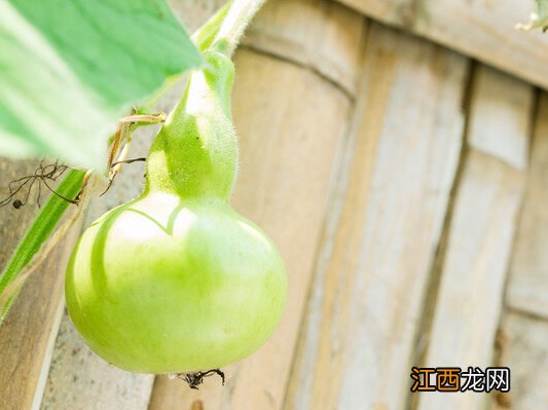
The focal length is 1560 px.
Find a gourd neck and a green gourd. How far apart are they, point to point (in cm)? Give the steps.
Gourd neck: pixel (197, 137), depth ≈ 62.2 cm
Green gourd: pixel (180, 251), depth ≈ 57.7 cm
Offset in the image plane ≈ 4.5 cm
Depth offset = 62.2 − 57.7 = 4.5 cm
Straight-line distance = √(offset in the image plane² + depth offset²) = √(4.5² + 4.5²) = 6.4 cm
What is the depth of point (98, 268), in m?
0.591
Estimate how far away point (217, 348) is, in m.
0.585
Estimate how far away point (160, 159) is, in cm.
62.7
